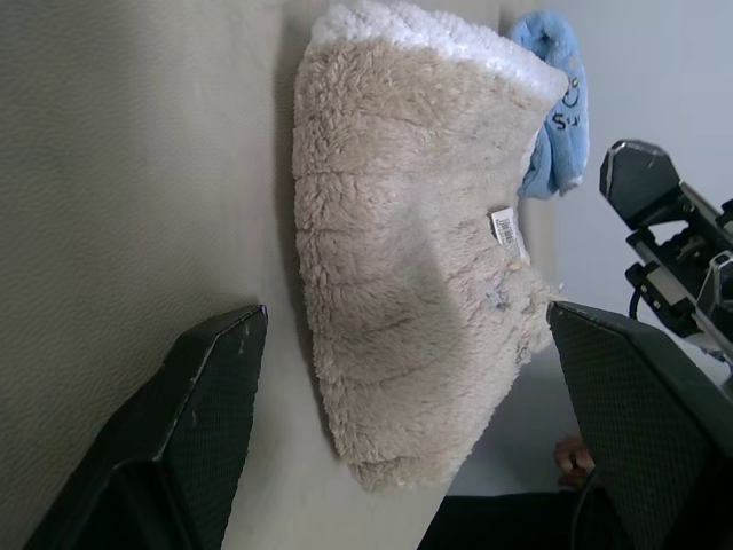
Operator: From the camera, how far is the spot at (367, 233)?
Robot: around 4.0 inches
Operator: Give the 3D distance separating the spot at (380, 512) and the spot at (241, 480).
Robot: around 2.7 inches
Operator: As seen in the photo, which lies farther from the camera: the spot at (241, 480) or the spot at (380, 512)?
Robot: the spot at (380, 512)
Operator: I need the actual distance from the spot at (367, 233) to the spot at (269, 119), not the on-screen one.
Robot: around 1.3 inches
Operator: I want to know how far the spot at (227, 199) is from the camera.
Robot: around 3.7 inches
